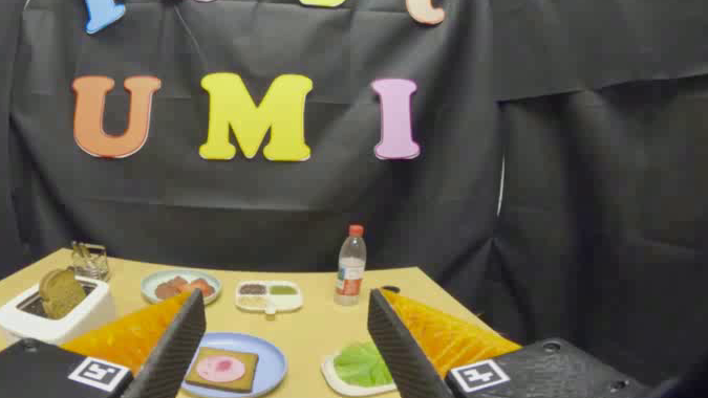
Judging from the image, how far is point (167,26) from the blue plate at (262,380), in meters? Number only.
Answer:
1.171
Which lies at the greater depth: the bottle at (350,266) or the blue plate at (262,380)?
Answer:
bottle
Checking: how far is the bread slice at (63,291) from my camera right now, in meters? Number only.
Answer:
0.330
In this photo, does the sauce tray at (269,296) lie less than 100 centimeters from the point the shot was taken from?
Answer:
yes
